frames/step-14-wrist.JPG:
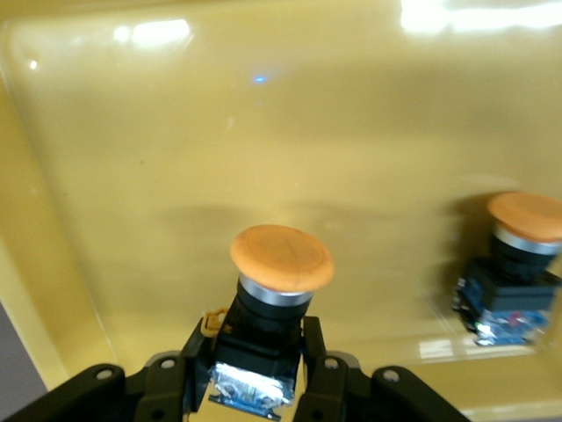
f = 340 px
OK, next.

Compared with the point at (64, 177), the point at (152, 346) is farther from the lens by 5 cm.
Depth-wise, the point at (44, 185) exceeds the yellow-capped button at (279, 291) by 5 cm.
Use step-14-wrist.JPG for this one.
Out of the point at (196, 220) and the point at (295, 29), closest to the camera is the point at (295, 29).
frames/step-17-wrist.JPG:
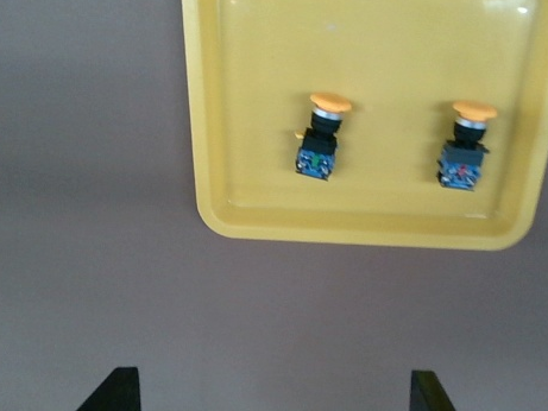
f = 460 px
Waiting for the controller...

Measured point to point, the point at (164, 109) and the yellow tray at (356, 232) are 23 cm apart.
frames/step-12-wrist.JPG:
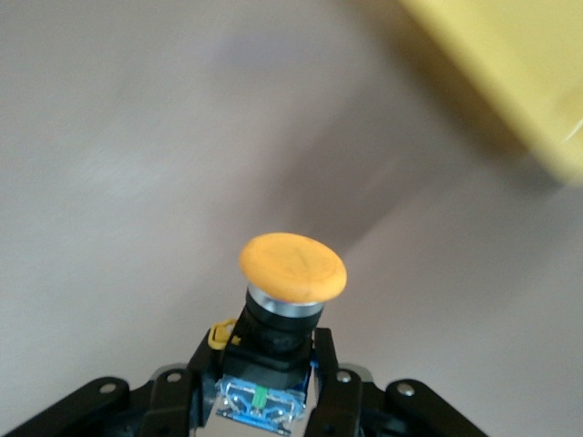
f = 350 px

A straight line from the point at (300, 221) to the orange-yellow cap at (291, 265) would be 12 cm long.
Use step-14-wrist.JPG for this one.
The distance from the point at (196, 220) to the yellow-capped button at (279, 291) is 8 cm.
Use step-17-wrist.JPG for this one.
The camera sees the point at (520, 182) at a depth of 43 cm.
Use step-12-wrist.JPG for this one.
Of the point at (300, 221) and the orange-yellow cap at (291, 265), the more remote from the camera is the point at (300, 221).
